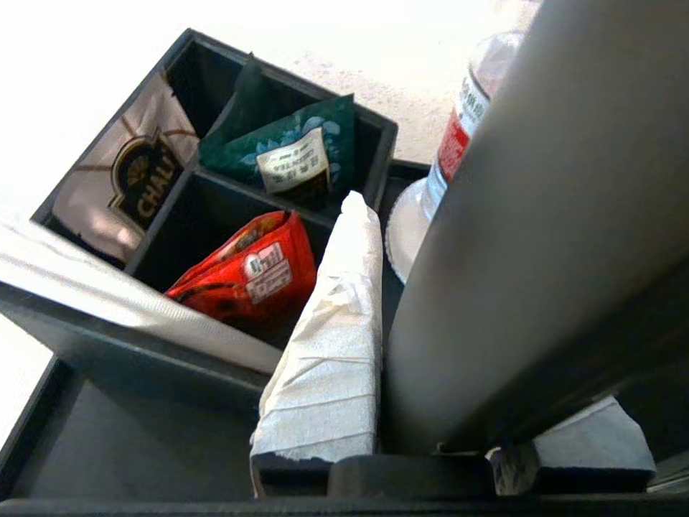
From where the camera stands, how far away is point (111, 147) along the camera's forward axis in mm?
200

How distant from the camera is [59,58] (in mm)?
314

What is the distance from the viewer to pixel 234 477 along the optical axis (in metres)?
0.21

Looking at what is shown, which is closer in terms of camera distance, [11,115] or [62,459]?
[62,459]

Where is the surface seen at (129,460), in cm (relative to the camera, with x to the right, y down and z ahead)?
(-9.3, 8.9, 20.9)

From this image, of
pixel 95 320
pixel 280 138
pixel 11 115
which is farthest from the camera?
pixel 11 115

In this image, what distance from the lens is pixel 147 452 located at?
0.21m

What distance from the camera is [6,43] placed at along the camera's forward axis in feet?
1.04

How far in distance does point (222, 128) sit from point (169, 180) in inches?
1.58

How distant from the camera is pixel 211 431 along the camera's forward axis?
0.22 metres

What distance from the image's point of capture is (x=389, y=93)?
12.95 inches

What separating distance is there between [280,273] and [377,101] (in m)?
0.17

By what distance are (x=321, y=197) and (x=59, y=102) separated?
17.5cm

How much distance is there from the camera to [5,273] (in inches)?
6.00

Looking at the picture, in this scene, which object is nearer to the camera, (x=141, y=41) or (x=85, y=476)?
(x=85, y=476)

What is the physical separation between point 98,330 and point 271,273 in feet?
0.24

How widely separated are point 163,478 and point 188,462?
0.01 metres

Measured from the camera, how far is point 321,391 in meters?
0.08

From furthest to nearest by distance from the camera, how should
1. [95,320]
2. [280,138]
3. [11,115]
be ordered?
[11,115] > [280,138] > [95,320]

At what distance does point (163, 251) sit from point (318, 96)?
0.11 meters

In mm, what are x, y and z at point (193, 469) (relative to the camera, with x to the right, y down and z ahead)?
(-66, 93, 208)

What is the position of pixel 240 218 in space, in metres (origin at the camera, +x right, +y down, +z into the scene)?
(-0.048, -0.019, 0.223)
